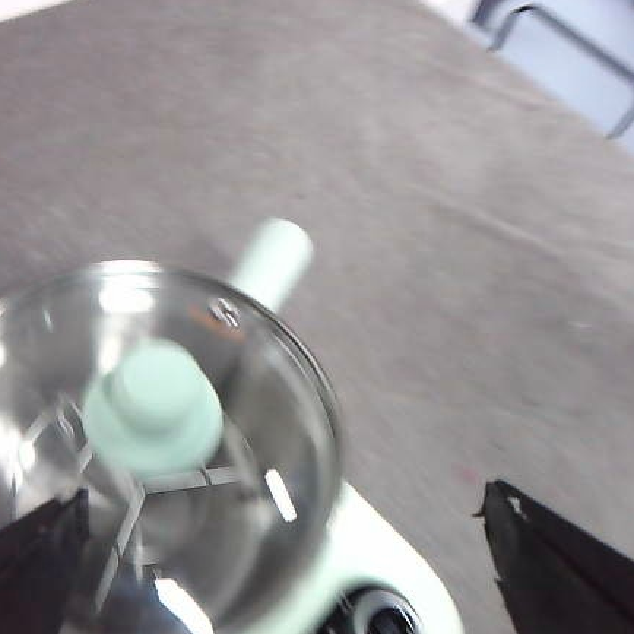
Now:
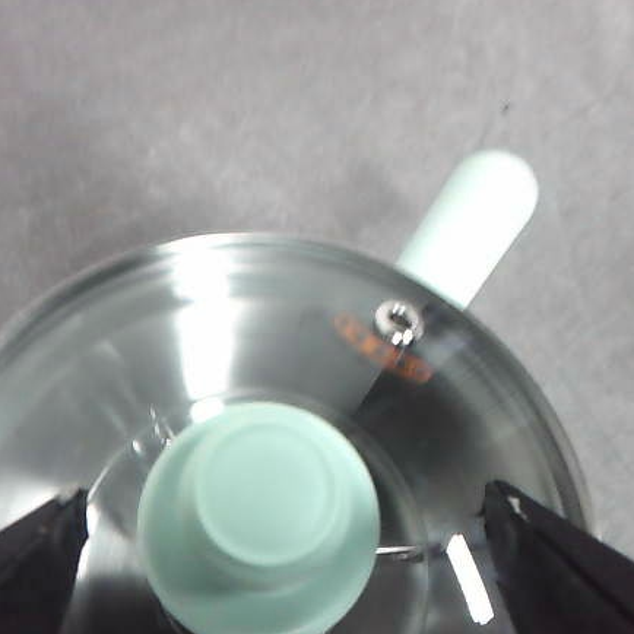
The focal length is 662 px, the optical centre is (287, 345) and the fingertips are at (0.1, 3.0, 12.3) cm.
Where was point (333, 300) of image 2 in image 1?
[190, 303]
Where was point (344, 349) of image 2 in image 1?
[197, 331]
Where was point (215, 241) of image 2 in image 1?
[113, 269]
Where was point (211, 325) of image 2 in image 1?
[114, 317]
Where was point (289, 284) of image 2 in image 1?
[163, 291]
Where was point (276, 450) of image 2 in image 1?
[166, 360]
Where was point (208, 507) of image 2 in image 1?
[132, 389]
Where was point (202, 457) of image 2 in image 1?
[125, 367]
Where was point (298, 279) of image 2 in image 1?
[168, 291]
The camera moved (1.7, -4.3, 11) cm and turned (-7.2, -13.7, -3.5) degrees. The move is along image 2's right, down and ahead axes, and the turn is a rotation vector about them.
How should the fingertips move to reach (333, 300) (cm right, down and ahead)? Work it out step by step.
In image 1: (190, 303)
Lens distortion: small
With the camera's turn undone = (190, 303) rotated by (7.2, 13.7, 3.5) degrees = (354, 217)
Shift in y = 217 - 300 = -83 px
Pixels from centre = 217 - 345 = -128 px
Depth = (focal length · move down - pixels from centre · move ahead) / shift = (662 · (-4.3) - (-128) · 11) / (-83) = (-2846.6 - (-1408)) / (-83) = -1438.6 / (-83) = 17.3 cm
Right of the camera = (x - centre x) · depth / focal length = (333 - 287) · 17.3 / 662 = 1.2 cm
Down from the camera = (y - centre y) · depth / focal length = (300 - 345) · 17.3 / 662 = -1.2 cm
From the fingertips = (right, down, depth) - fingertips = (1.2, -1.2, 17.3) - (0.1, 3.0, 12.3) = (1.1, -4.2, 5.0) cm
Between the fingers? no
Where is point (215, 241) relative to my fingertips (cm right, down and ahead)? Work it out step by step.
In image 1: (113, 269)
Lens distortion: small
With the camera's turn undone = (113, 269) rotated by (7.2, 13.7, 3.5) degrees = (281, 181)
Shift in x = 281 - 215 = 66 px
Pixels from centre = 281 - 287 = -6 px
Depth = (focal length · move right - pixels from centre · move ahead) / shift = (662 · 1.7 - (-6) · 11) / 66 = (1125.4 - (-66)) / 66 = 1191.4 / 66 = 18.1 cm
Right of the camera = (x - centre x) · depth / focal length = (215 - 287) · 18.1 / 662 = -2.0 cm
Down from the camera = (y - centre y) · depth / focal length = (241 - 345) · 18.1 / 662 = -2.8 cm
From the fingertips = (right, down, depth) - fingertips = (-2.0, -2.8, 18.1) - (0.1, 3.0, 12.3) = (-2.1, -5.8, 5.8) cm
Between the fingers? no
